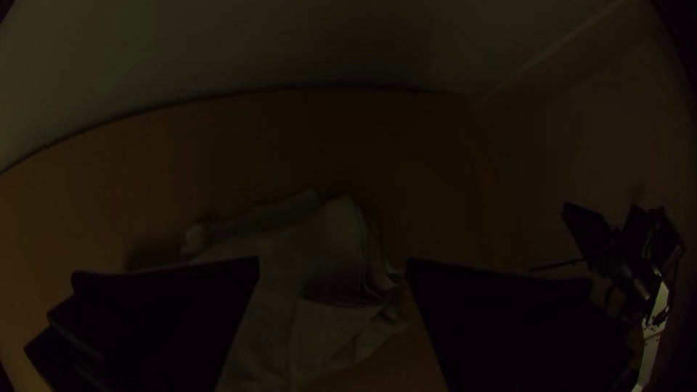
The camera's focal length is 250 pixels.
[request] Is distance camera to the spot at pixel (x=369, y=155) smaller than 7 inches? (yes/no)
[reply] No
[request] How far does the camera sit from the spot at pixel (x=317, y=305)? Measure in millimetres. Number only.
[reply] 286
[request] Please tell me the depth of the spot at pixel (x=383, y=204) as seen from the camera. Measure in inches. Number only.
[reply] 15.0
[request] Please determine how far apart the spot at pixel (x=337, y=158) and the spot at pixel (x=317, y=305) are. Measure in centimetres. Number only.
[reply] 21.0
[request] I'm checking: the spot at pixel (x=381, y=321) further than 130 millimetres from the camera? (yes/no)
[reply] Yes
